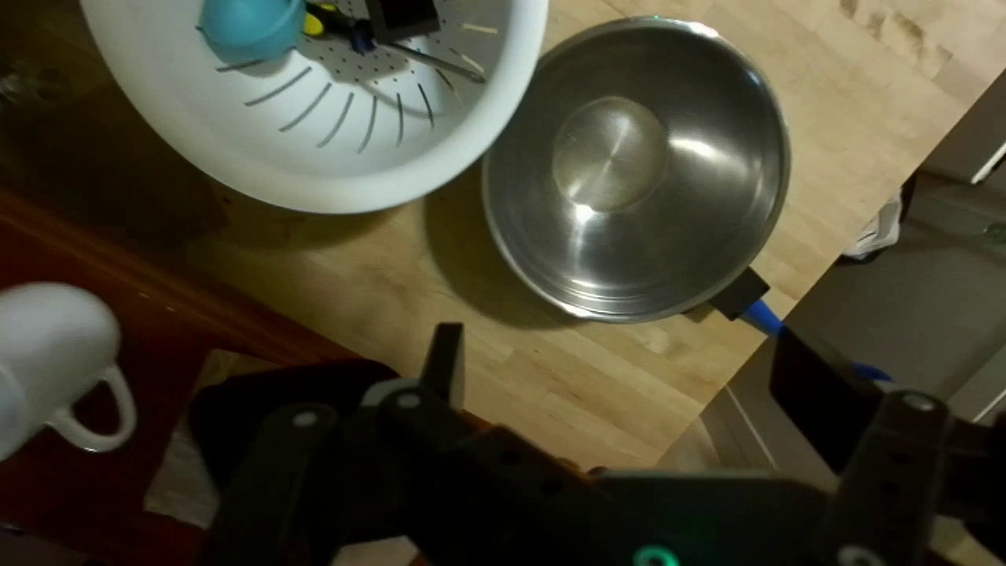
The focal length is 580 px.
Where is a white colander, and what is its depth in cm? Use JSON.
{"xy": [333, 130], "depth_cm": 45.2}
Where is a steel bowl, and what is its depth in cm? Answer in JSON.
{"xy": [637, 163], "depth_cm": 50.7}
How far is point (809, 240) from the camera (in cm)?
53.2
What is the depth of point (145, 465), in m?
0.44
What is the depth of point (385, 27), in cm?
39.3
